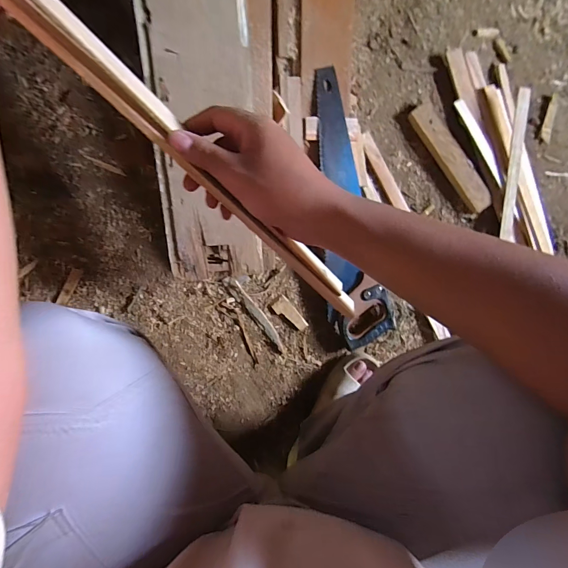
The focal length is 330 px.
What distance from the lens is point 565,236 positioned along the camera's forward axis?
76.0 centimetres

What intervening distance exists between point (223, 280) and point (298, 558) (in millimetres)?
481

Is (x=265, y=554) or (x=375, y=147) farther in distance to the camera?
(x=375, y=147)

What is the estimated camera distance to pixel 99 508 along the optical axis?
24.1 centimetres

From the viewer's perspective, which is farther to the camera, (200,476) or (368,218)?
(200,476)

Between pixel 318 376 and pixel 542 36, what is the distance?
0.90 meters

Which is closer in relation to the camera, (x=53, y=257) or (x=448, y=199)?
(x=53, y=257)

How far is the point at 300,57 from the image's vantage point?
58.1 centimetres

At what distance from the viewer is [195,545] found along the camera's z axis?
0.29 m

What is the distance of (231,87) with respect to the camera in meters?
0.45

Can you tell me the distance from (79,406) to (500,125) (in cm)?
86.3

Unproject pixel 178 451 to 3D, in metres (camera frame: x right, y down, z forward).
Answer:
(-0.095, 0.151, 0.295)

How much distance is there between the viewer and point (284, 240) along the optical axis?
317mm

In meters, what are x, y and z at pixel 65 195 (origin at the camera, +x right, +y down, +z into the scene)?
(-0.382, -0.153, 0.601)

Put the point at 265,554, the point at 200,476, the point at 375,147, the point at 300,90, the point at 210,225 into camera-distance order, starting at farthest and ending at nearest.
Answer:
the point at 375,147, the point at 300,90, the point at 210,225, the point at 200,476, the point at 265,554

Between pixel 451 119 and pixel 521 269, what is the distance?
2.061 ft

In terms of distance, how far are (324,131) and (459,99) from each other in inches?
12.73

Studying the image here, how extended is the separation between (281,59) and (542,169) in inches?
24.71

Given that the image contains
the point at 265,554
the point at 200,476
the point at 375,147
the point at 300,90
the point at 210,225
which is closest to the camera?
the point at 265,554

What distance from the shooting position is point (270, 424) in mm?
670

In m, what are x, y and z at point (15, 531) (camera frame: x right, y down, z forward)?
(-0.174, 0.161, 0.214)

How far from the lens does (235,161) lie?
0.27 meters

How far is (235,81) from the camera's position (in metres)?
0.45
